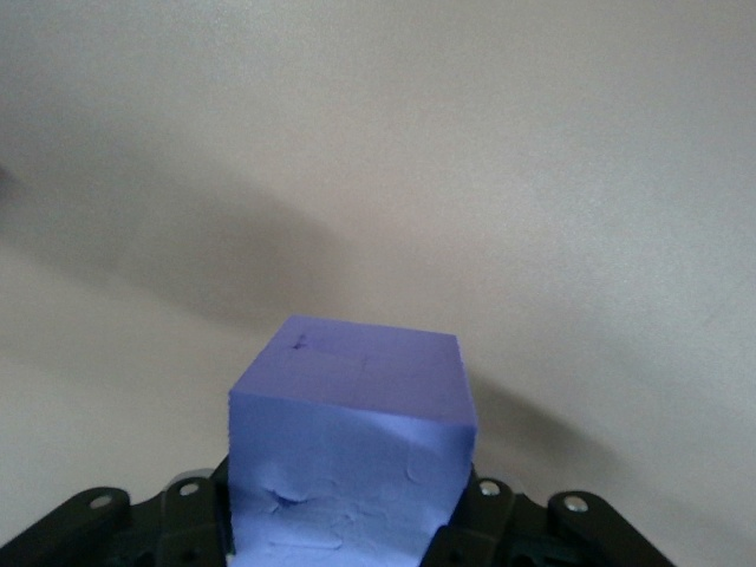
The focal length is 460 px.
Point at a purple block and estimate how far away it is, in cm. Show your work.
Pixel: (352, 428)
Edges: (230, 441), (474, 441)
Apparent size = 474 − 230 = 244 px
Actual size ≈ 5.8 cm
Distance = focal length × actual size / apparent size = 460 × 5.8 / 244 = 10.9 cm
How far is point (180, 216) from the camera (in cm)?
24.4
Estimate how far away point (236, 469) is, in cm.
11.2
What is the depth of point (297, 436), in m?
0.11
